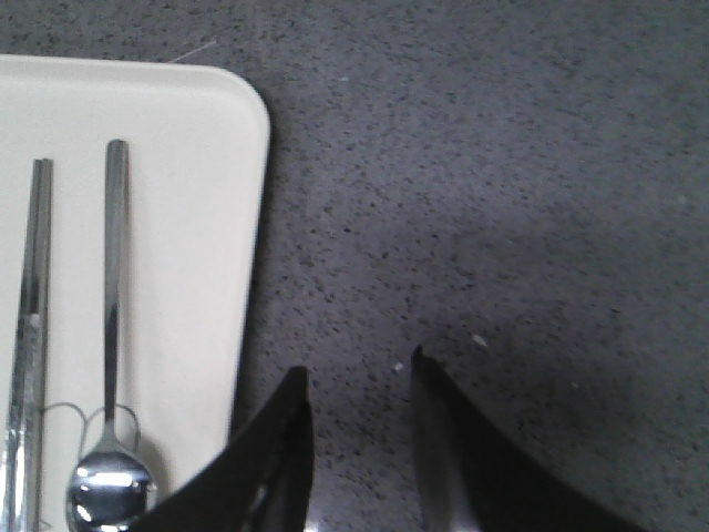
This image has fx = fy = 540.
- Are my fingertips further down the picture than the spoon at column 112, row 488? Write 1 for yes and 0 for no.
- 0.
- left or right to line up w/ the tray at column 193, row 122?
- Left for the tray at column 193, row 122.
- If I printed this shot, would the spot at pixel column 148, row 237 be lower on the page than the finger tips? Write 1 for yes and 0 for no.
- 0.
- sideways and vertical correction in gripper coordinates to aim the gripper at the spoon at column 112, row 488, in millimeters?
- Move 98mm left and 92mm down.
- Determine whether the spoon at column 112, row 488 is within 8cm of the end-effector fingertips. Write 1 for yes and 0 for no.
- 0
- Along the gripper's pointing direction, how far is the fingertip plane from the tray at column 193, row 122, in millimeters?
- That'd be 173mm.
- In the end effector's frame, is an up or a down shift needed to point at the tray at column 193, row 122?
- Move the gripper up.
